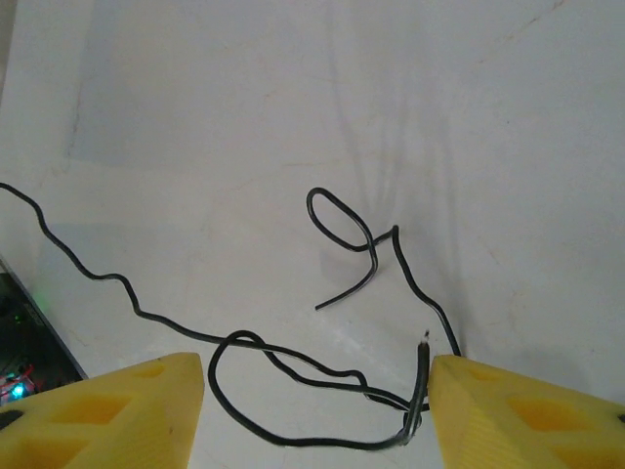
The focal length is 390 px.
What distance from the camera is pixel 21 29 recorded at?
43.1 cm

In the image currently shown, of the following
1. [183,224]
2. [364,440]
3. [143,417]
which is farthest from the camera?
[183,224]

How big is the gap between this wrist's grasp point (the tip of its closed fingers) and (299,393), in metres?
0.127

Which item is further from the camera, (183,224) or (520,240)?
(183,224)

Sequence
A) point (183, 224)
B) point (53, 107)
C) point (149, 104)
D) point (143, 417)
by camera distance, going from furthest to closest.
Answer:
point (53, 107)
point (149, 104)
point (183, 224)
point (143, 417)

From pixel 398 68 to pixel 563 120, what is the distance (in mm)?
73

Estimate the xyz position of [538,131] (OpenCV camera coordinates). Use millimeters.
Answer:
(87, -39, 146)

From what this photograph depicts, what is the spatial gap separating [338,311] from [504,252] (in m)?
0.083

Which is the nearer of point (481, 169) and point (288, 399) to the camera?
point (481, 169)

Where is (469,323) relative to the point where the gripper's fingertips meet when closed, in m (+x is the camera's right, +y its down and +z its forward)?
(0.065, 0.004, 0.066)

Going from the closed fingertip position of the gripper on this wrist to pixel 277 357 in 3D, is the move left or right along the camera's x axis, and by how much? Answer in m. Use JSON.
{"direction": "left", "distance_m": 0.020}

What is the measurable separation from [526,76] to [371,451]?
179mm

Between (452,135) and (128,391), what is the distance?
0.496 ft

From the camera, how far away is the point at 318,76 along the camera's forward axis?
0.203 metres

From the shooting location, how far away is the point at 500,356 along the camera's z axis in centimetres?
15.3

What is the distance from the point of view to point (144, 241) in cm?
29.4

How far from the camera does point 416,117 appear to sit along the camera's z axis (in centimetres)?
17.3

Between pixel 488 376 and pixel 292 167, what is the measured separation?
15.7 cm

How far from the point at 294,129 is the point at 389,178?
0.211 feet

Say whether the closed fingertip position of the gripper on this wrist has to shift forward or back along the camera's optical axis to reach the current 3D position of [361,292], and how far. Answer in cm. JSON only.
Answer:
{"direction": "forward", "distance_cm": 9.4}

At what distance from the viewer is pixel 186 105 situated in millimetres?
266

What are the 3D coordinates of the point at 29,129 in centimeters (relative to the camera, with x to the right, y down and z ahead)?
(-31.0, -11.6, 41.9)

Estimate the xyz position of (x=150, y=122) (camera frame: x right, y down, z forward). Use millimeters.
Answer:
(-121, -85, 289)

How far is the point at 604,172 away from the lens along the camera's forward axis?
0.134m

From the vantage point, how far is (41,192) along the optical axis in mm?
401

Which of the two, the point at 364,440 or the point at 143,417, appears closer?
the point at 143,417

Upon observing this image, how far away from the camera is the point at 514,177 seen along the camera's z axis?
151mm
